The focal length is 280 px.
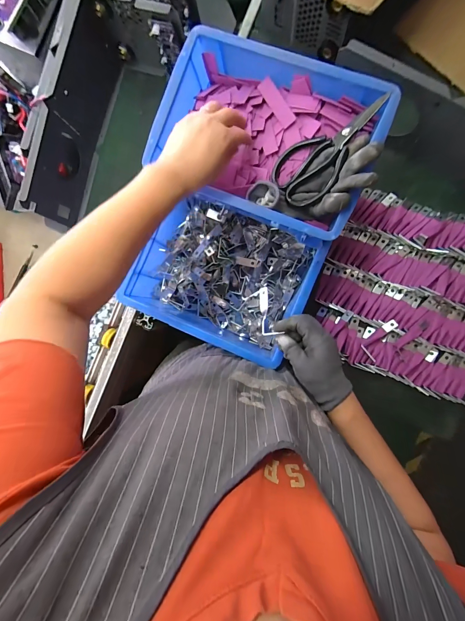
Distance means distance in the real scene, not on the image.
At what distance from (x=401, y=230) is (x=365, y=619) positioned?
56.6cm

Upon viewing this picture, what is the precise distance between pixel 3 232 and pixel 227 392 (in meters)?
0.85

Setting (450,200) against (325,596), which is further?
(450,200)

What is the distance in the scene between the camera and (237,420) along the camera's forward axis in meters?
0.28

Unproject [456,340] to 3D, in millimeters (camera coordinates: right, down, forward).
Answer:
(424, 58, 532)

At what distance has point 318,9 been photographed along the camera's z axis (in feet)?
1.62

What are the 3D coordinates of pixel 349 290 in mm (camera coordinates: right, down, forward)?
(234, -40, 563)

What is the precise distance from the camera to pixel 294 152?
404mm

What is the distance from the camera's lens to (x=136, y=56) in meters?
0.59

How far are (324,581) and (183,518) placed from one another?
0.318 feet

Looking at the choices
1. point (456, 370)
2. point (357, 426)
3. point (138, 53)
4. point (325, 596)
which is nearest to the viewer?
point (325, 596)

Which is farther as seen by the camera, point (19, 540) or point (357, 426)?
point (357, 426)

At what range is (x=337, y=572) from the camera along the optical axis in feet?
0.61

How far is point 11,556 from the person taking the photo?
5.34 inches

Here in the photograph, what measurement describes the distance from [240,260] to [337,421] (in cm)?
33.9

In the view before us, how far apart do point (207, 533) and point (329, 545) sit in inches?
3.62

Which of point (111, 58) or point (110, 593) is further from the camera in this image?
point (111, 58)

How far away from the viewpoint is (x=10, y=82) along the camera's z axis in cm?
57.3

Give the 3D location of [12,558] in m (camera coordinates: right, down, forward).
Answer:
(-0.107, 0.120, 0.135)

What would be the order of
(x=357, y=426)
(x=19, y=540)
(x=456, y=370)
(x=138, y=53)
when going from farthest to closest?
(x=138, y=53) > (x=456, y=370) > (x=357, y=426) > (x=19, y=540)

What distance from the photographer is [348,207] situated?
1.177 feet

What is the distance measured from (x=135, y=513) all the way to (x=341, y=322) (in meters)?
0.47

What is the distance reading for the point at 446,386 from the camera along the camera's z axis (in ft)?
1.74
